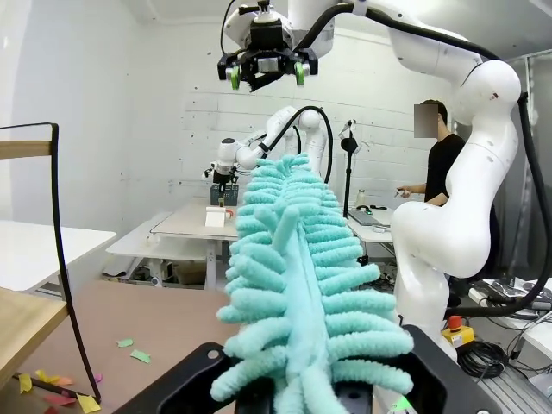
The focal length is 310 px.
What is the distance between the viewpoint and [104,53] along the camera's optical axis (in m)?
2.122

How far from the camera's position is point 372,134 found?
10.922 ft

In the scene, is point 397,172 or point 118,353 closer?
point 118,353

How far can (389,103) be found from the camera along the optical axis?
3280mm

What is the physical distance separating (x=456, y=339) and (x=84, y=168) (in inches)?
99.63

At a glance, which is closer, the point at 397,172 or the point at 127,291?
the point at 127,291

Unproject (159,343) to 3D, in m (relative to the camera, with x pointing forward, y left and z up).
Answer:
(0.488, 0.207, -0.231)

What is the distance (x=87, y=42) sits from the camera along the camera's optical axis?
1.801m

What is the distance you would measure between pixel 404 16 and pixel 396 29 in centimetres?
3.6

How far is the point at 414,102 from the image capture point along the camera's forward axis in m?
3.316

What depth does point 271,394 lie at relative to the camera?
0.082 m

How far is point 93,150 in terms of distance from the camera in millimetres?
2248

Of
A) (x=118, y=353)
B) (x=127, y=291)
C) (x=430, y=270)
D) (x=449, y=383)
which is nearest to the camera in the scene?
(x=449, y=383)

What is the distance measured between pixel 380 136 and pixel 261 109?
1.371 metres

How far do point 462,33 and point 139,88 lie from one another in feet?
11.481

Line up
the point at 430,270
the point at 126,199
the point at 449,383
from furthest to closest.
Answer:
the point at 126,199 → the point at 430,270 → the point at 449,383

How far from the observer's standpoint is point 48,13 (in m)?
1.217

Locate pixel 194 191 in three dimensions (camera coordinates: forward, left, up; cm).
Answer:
(320.3, 87.2, 22.2)

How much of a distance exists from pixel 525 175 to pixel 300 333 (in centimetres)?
378.8

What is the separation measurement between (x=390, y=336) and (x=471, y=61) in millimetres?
639

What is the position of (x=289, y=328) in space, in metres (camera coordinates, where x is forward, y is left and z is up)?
(0.096, -0.004, -0.037)

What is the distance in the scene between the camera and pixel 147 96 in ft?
9.608

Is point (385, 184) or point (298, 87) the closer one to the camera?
point (298, 87)
